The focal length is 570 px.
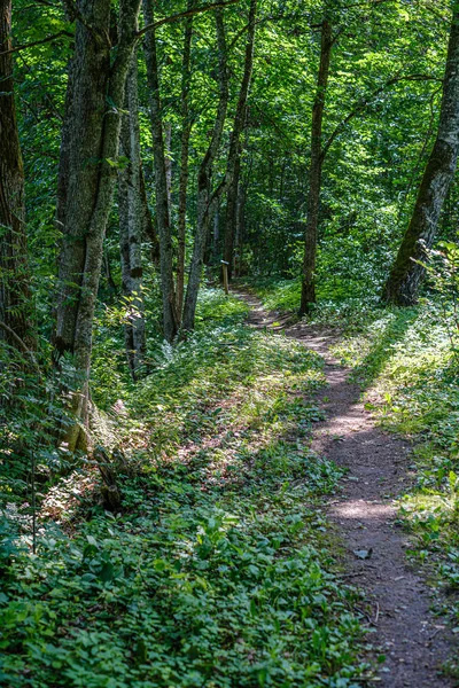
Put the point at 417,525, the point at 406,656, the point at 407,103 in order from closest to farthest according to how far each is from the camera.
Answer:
the point at 406,656
the point at 417,525
the point at 407,103

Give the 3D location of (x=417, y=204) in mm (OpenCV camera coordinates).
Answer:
(4387, -3260, 13312)

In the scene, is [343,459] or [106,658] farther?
[343,459]

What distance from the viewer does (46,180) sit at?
29.2 feet

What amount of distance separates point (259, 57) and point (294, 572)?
1411 centimetres

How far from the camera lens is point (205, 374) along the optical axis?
9.60 m

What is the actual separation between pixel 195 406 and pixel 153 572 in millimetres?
4287

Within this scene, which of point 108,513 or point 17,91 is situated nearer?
point 108,513

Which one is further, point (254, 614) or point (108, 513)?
point (108, 513)

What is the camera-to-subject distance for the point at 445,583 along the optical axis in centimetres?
419

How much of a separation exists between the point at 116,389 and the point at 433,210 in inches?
349

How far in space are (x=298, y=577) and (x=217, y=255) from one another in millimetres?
36422

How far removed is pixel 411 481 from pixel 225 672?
11.2ft

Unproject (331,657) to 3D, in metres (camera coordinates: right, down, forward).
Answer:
(0.61, 1.88, 3.42)

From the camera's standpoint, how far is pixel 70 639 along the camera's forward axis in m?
3.12

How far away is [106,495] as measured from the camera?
17.8 ft

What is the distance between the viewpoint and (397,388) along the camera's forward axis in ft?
28.3

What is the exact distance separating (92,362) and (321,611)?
5.31 meters

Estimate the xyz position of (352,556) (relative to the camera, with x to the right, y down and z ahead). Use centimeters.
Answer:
(101, 175, 468)

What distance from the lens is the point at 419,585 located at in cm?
424

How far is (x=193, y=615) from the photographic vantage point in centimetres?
351

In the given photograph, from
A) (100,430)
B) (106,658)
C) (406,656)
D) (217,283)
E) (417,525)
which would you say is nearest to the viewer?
(106,658)

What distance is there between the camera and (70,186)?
5.75m
